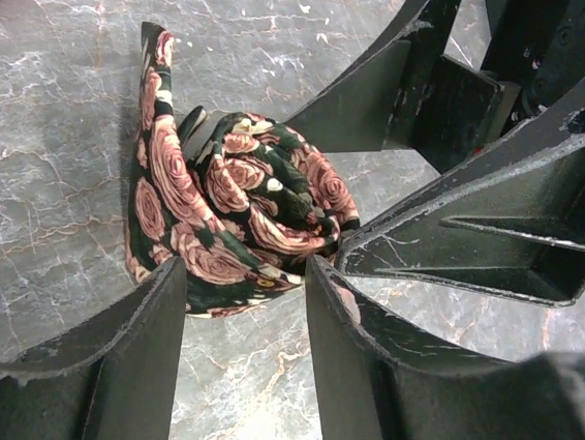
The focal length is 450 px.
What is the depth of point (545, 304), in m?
0.146
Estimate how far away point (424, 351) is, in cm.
7.3
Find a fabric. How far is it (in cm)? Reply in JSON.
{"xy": [241, 209], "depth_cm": 15.2}
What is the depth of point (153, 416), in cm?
9.5
